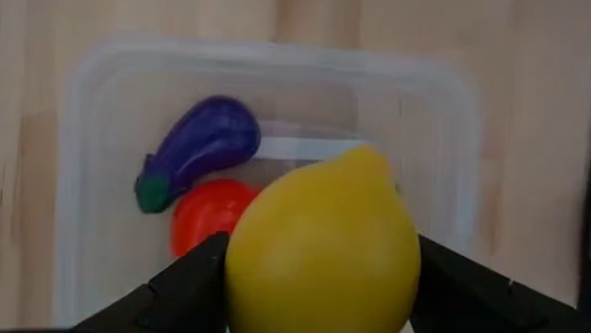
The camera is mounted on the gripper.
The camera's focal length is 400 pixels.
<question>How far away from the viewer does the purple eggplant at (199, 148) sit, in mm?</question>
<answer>194 mm from the camera.</answer>
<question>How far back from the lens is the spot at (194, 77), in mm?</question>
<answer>Its depth is about 225 mm.</answer>
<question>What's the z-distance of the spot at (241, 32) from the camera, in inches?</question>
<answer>Maybe 9.0 in.</answer>
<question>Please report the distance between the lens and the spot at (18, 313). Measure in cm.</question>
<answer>It's 21.2 cm away.</answer>
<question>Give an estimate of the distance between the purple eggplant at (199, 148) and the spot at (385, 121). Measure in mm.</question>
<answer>Somewhere around 110 mm.</answer>
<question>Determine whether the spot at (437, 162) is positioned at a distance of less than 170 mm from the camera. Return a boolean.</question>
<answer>False</answer>
